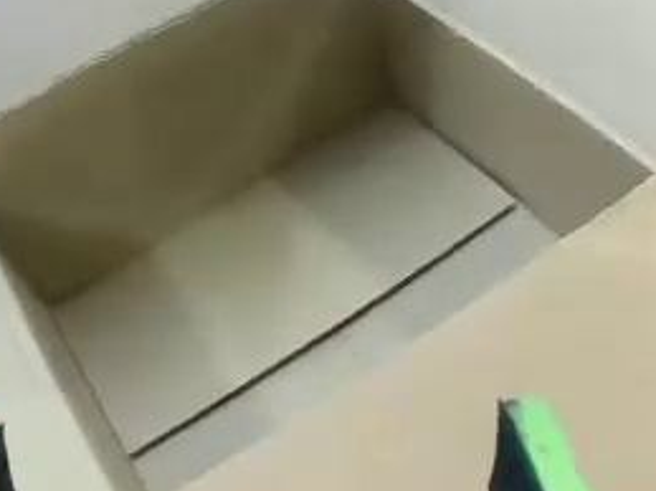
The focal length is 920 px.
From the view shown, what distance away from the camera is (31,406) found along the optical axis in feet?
1.157

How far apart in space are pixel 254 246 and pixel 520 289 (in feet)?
0.788

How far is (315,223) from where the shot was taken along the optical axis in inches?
20.19

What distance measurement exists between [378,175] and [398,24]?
8.7 centimetres

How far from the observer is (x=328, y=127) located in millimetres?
547

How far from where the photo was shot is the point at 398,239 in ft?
1.621

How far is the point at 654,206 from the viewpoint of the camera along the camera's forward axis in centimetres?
30.2

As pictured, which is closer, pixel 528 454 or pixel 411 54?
pixel 528 454

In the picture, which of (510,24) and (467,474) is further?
(510,24)

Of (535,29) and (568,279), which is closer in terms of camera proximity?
(568,279)

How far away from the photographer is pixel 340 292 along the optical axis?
0.479 m

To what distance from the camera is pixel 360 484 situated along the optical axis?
273 mm

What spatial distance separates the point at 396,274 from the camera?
0.478m

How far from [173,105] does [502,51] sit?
0.171 meters

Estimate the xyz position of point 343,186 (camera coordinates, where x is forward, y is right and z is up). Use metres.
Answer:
(0.525, 0.009, 0.034)

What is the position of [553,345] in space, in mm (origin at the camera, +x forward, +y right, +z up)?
(287, 72, -32)

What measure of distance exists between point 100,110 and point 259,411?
0.170m

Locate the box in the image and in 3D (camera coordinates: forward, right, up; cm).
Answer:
(249, 456), at (27.8, -2.3, -6.5)
